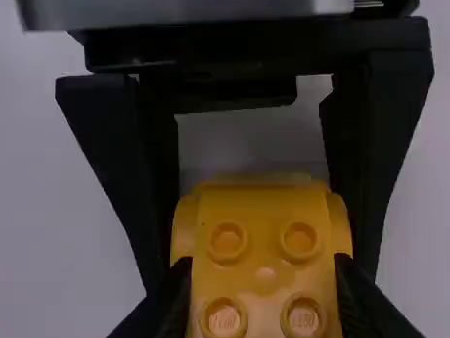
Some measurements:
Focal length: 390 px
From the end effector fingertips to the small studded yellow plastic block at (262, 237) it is 1.3cm.
